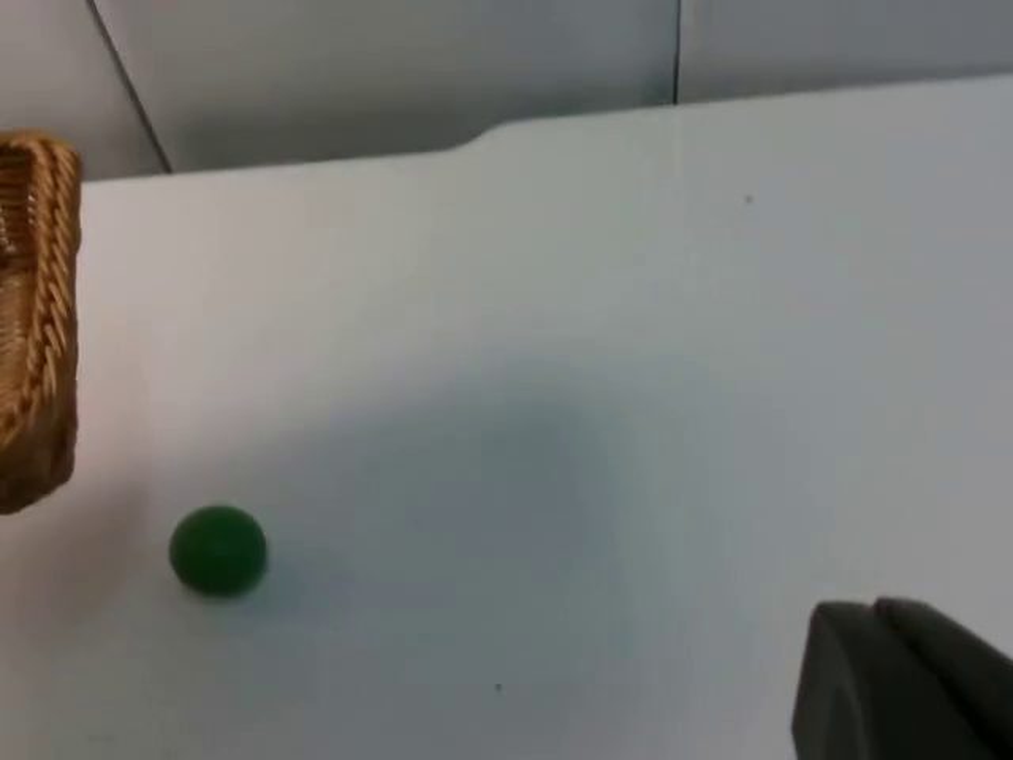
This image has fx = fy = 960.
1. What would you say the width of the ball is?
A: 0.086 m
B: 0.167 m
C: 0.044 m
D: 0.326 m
C
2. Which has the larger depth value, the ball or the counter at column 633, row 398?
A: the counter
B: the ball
A
